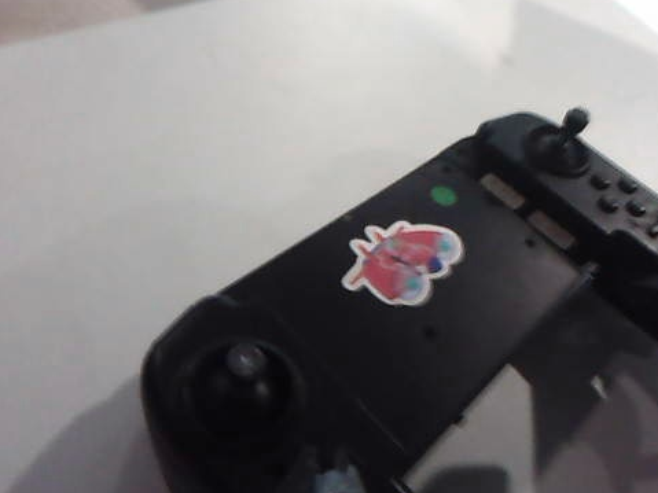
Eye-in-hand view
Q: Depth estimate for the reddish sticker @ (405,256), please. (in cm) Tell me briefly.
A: Roughly 22.7 cm from the viewpoint.
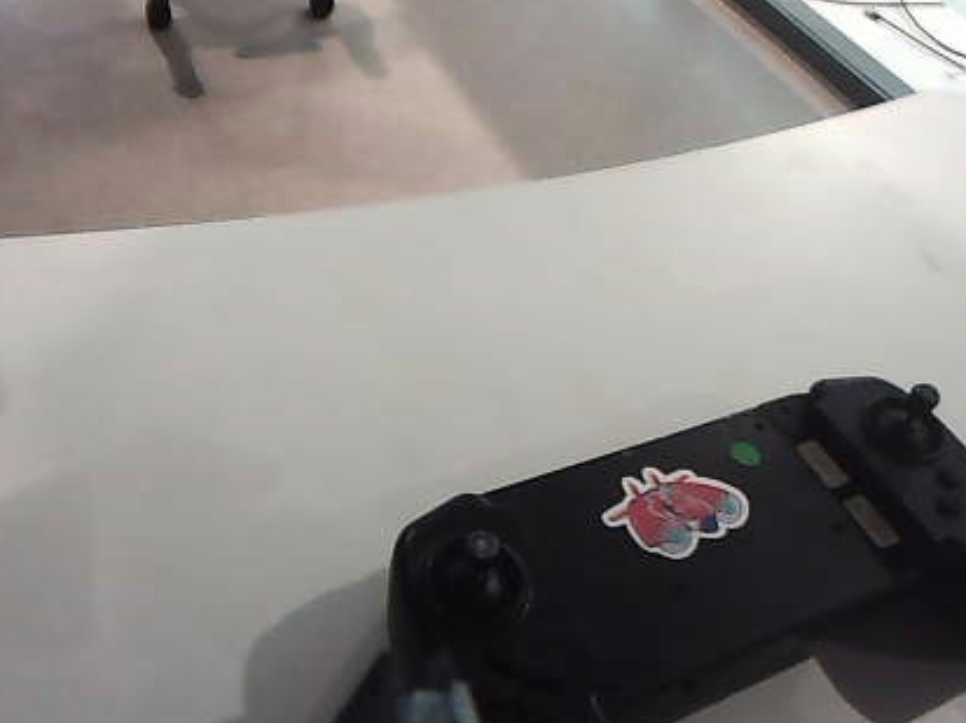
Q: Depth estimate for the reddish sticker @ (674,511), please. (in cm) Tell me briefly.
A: Roughly 35.3 cm from the viewpoint.
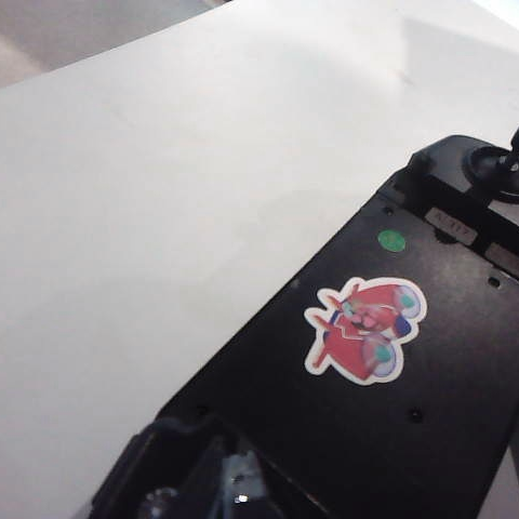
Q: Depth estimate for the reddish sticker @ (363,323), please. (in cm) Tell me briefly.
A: Roughly 15.6 cm from the viewpoint.
